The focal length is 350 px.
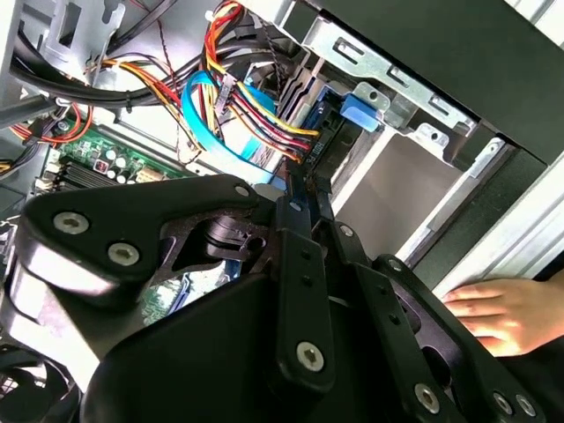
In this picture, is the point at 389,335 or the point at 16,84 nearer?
the point at 389,335

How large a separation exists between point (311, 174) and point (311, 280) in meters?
0.08

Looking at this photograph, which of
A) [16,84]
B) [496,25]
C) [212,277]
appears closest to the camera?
[496,25]

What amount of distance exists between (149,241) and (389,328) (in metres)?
0.06

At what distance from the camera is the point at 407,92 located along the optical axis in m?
0.14

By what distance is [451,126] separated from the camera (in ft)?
0.49

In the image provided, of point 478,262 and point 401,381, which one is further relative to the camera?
point 478,262

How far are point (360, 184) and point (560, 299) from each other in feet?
0.95

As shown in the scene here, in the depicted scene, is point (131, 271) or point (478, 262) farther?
point (478, 262)

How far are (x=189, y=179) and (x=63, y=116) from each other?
0.24 meters

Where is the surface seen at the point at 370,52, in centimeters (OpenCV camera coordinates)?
(3.5, -6.2, 13.5)

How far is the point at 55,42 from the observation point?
224 millimetres

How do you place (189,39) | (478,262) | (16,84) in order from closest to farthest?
(16,84) → (189,39) → (478,262)

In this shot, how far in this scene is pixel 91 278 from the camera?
63 mm

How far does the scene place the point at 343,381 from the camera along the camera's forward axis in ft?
0.23

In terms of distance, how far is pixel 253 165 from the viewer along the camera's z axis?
6.05 inches

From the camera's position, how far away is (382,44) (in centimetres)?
13.1

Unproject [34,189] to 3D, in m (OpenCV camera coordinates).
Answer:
(-0.229, -0.019, 0.321)

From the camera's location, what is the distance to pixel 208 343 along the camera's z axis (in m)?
0.07

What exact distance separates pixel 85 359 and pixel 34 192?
0.33 metres

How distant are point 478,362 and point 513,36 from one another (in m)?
0.12

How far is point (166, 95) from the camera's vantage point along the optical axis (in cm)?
22.6

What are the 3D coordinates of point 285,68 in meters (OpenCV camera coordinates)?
(0.004, -0.102, 0.249)
